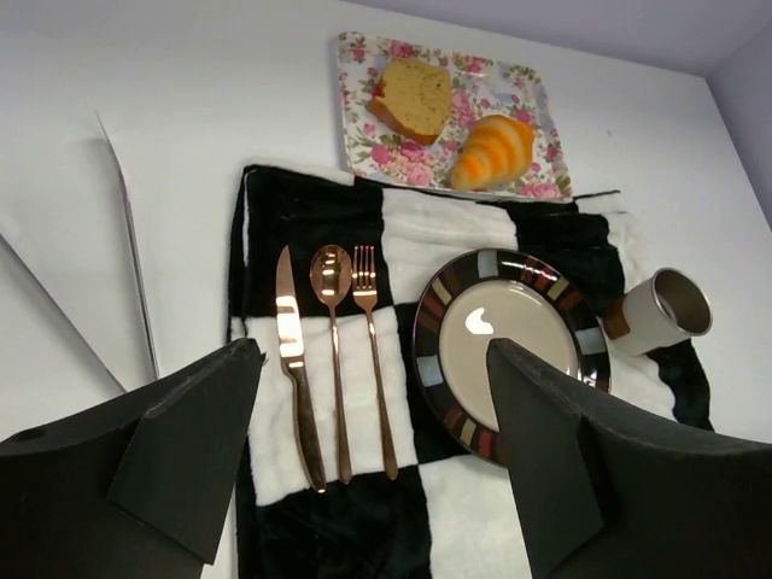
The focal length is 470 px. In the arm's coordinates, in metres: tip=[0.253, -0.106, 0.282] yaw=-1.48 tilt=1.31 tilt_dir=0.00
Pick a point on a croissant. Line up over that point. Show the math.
Croissant: pixel (497, 153)
Going straight down, the gripper lands at: (281, 437)
Offset right in the picture ≈ 0.207 m
Offset up in the picture ≈ 0.306 m
Picture right, in the arm's axes = (cos(yaw), sin(yaw)) = (cos(-1.48), sin(-1.48)) = (0.091, -0.996)
Picture up, in the arm's axes = (-sin(yaw), cos(yaw)) = (0.996, 0.091)
Move = offset right · picture right + offset up · picture up = 0.207 · (0.091, -0.996) + 0.306 · (0.996, 0.091) = (0.324, -0.178) m
Goal = tip + move = (0.253, -0.106) + (0.324, -0.178) = (0.577, -0.284) m
Length of the move = √(0.324² + (-0.178)²) = 0.370 m
Lined up before moving (within 0.02 m)? 0.370 ≥ 0.02, so no
